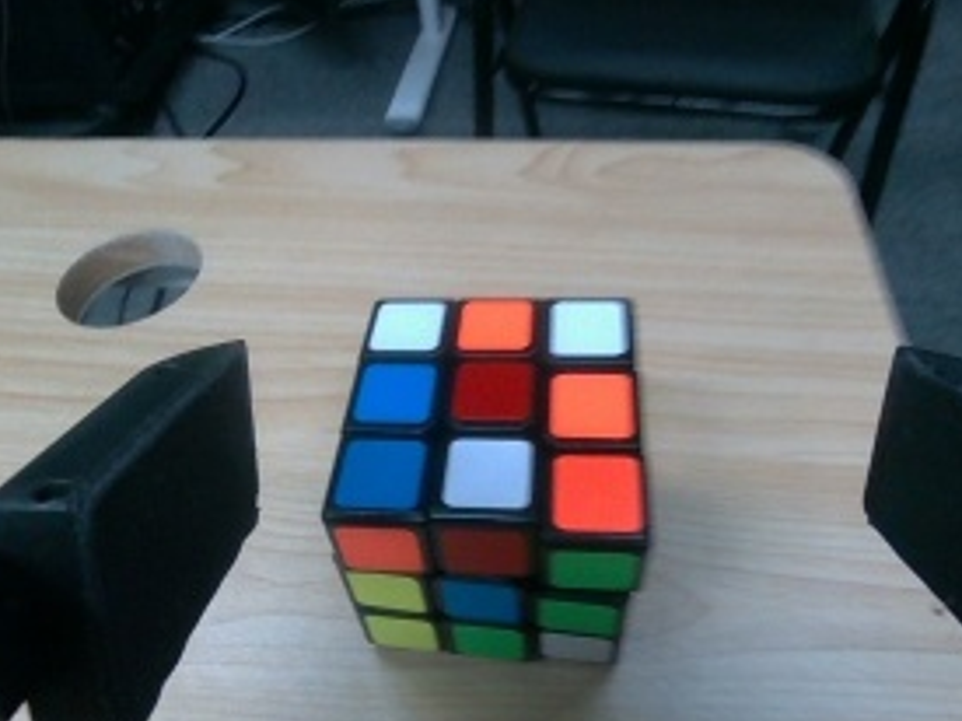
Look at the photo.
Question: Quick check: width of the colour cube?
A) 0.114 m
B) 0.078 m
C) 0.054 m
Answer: C)

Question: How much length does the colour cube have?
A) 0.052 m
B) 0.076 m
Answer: B)

